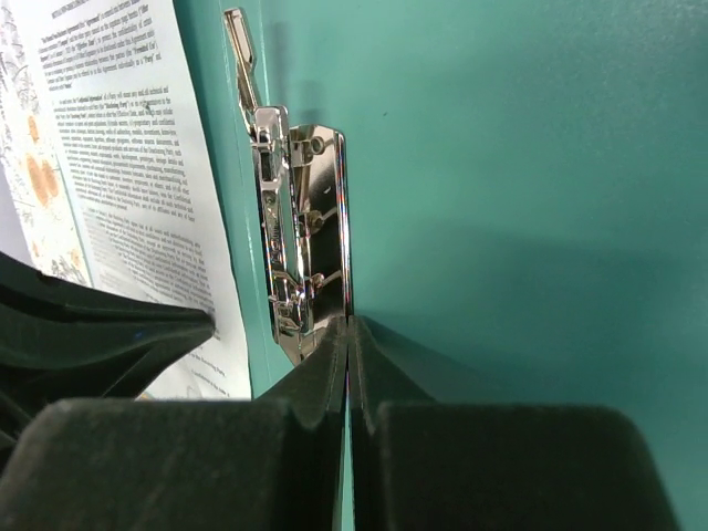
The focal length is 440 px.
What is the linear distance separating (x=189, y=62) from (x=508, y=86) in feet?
0.407

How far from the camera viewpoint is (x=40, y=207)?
36.6 cm

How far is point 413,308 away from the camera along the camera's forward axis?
0.126 m

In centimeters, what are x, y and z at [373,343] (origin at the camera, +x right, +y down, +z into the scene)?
(0.5, 1.9, 11.3)

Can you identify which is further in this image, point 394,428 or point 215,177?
point 215,177

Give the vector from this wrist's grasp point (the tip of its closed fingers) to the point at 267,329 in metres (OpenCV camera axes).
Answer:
(-0.036, 0.006, 0.039)

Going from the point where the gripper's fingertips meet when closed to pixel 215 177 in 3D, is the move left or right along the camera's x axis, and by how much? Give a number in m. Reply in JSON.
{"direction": "left", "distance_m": 0.055}

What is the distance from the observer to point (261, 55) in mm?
135

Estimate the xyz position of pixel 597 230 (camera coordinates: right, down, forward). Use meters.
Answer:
(0.051, -0.008, 0.091)

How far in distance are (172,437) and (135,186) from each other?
9.05 inches

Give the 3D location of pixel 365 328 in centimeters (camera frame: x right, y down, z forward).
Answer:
(0.3, 1.7, 12.8)

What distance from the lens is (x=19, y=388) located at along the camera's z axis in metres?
0.157

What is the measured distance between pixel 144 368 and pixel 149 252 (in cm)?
7.2

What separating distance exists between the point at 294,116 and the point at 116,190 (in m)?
0.165

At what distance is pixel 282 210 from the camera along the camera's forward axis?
5.29 inches

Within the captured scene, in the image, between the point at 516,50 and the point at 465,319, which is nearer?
the point at 516,50

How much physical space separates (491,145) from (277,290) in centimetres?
8.4

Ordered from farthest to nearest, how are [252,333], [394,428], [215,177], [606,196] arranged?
[252,333], [215,177], [606,196], [394,428]

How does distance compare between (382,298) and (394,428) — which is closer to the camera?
(394,428)

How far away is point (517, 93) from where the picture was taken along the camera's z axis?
0.093m

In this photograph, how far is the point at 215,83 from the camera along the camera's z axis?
0.155 m

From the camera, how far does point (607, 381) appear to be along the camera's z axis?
99 mm

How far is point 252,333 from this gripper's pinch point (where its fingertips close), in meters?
0.067

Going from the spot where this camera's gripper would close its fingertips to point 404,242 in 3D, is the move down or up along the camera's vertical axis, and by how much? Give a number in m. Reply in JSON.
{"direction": "up", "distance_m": 0.027}

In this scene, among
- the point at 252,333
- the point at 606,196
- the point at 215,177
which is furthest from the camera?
the point at 252,333

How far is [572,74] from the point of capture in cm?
8.5

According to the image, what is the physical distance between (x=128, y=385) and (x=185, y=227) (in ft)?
0.256
